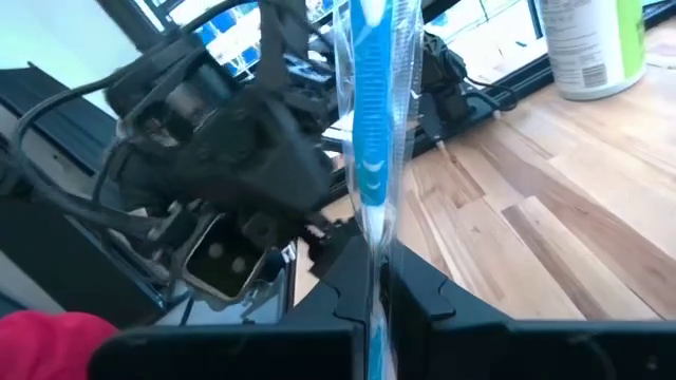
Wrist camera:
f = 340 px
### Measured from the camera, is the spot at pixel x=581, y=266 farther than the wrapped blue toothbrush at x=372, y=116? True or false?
true

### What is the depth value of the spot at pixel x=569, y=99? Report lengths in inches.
20.3 in

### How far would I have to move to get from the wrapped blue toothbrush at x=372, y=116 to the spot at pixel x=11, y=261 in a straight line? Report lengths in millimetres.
2837 mm

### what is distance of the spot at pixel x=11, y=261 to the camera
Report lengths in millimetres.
2033 mm

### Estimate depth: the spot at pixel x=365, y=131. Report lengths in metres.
0.090 m

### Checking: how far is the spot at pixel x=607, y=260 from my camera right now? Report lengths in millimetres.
316 mm

